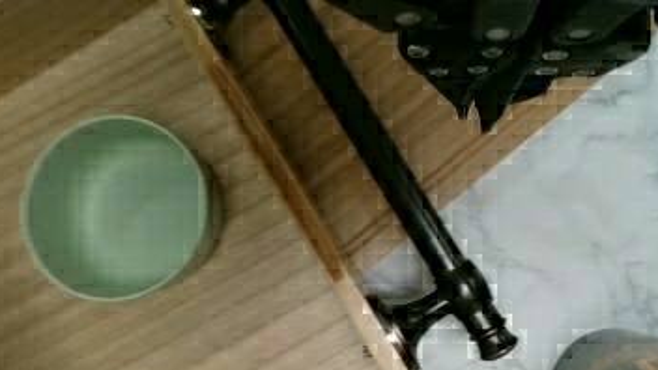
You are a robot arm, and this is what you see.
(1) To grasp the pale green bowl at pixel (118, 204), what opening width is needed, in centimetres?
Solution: 12 centimetres
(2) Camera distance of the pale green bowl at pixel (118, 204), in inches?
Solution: 15 inches
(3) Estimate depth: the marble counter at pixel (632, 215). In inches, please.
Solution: 16 inches
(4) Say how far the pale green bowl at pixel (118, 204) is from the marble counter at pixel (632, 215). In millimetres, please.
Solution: 361 millimetres
